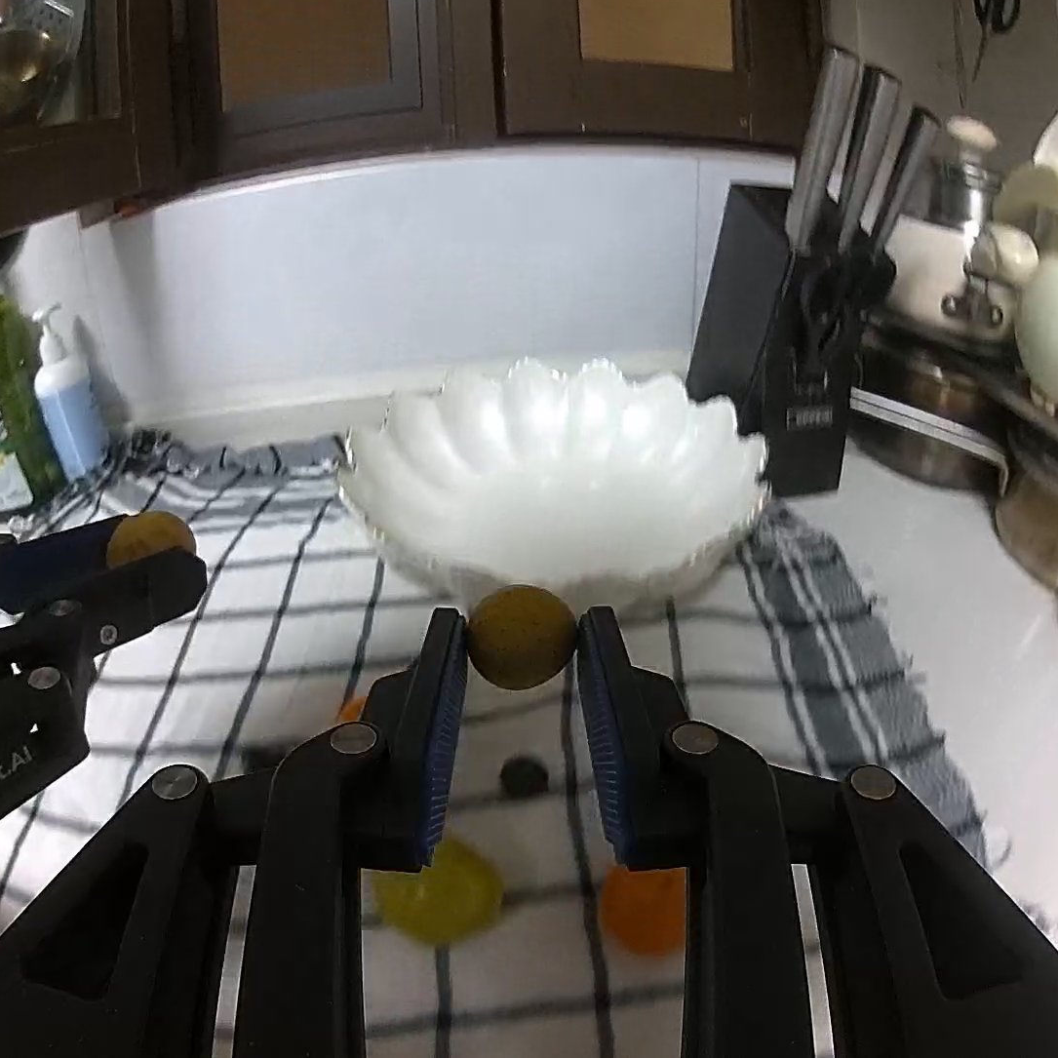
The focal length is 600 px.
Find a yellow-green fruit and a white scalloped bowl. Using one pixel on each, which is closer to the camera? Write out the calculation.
Yellow-green fruit: at (521, 629), depth ~ 11.6 cm
White scalloped bowl: at (602, 489), depth ~ 45.6 cm
Comparison: 11.6 < 45.6
Closer to the camera: yellow-green fruit
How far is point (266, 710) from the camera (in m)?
0.29
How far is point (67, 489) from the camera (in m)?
0.47
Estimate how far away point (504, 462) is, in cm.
49.0
